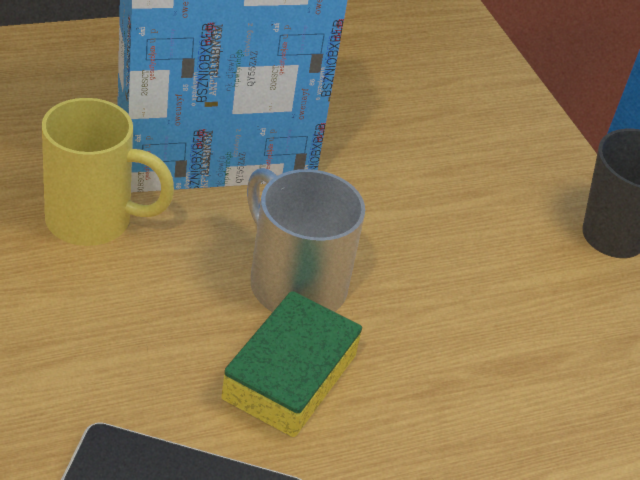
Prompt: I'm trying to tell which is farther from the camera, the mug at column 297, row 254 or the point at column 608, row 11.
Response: The point at column 608, row 11.

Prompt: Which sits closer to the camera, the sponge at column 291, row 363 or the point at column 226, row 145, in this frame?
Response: The sponge at column 291, row 363.

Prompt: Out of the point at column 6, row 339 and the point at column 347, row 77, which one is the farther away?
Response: The point at column 347, row 77.

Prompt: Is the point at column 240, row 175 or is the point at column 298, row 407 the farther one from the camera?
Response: The point at column 240, row 175.

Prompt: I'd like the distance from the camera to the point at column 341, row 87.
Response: 44.9 inches.

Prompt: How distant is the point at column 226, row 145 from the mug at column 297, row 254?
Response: 6.2 inches.

